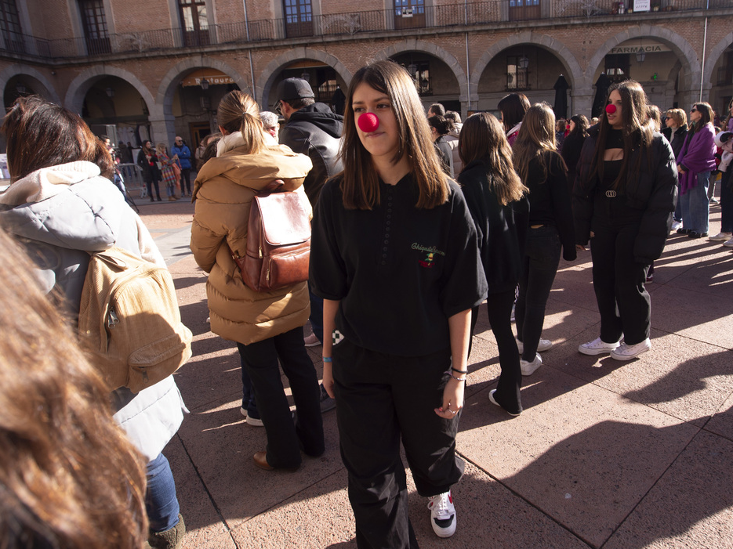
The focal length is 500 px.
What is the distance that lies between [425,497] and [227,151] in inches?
80.0

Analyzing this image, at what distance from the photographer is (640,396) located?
3443 millimetres

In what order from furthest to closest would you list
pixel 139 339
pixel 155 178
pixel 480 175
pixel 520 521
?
pixel 155 178 > pixel 480 175 > pixel 520 521 > pixel 139 339

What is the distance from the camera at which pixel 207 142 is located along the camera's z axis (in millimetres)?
3458

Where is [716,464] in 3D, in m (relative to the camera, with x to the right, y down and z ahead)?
(1.95, 1.06, 2.69)

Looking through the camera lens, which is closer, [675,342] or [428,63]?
[675,342]

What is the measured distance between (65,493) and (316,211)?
148 centimetres

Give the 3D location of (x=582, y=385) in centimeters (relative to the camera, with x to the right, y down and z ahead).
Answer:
(161, 83, 367)

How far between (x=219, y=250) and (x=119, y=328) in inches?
37.4

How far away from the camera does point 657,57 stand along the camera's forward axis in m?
24.4

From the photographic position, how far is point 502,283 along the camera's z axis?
286 cm

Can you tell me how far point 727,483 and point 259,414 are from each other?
2623mm

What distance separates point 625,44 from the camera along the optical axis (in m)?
22.9

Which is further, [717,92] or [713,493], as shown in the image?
[717,92]

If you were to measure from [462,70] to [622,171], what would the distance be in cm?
2051

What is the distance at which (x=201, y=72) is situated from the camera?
25.4 metres

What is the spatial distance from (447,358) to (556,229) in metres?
2.02

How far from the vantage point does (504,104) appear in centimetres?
401

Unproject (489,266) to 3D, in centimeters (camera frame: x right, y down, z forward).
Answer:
(70, -4, 284)

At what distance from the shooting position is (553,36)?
70.7ft

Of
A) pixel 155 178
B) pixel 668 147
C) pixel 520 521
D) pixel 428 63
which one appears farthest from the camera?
pixel 428 63

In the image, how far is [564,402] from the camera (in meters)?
3.44

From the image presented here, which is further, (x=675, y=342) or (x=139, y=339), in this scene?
(x=675, y=342)
